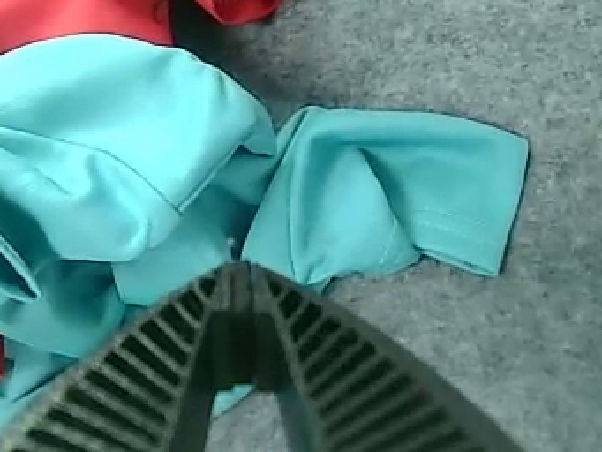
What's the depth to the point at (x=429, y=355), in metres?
0.294 m
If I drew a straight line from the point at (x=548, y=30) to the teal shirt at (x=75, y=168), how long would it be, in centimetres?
19.6 cm
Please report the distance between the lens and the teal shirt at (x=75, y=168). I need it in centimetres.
25.0 cm
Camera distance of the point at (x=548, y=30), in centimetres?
32.1 cm
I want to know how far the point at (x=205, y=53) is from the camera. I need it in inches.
13.8 in
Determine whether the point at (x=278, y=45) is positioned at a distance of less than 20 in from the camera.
yes
